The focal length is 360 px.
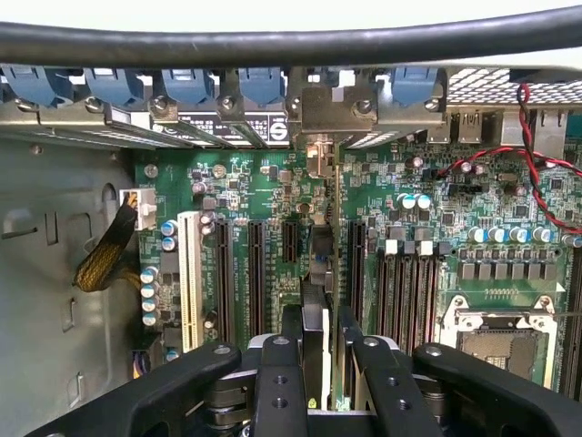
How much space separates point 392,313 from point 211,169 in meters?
0.14

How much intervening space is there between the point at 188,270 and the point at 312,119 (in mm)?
138

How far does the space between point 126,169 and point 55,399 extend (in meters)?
0.13

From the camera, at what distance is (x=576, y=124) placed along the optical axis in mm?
206

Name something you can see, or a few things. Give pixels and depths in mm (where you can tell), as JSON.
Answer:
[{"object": "green motherboard", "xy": [246, 182], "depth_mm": 219}, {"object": "CPU socket", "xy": [500, 338], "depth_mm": 229}, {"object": "gpu", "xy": [317, 274]}]

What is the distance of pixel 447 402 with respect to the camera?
9.7cm

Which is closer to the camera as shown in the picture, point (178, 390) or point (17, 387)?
point (178, 390)

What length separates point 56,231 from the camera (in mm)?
159

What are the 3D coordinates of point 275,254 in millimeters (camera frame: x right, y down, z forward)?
(-9, 20, 225)

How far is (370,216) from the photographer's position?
8.73 inches

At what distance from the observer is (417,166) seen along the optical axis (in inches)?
8.12

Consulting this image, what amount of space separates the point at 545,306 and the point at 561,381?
54mm

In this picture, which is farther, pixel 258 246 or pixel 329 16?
pixel 258 246

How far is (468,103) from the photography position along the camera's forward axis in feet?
0.57

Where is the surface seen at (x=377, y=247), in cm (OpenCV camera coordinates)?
(5.5, 1.5, 22.4)

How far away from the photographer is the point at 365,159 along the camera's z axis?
0.713 ft

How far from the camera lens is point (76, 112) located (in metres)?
0.11

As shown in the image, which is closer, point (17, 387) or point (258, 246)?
point (17, 387)
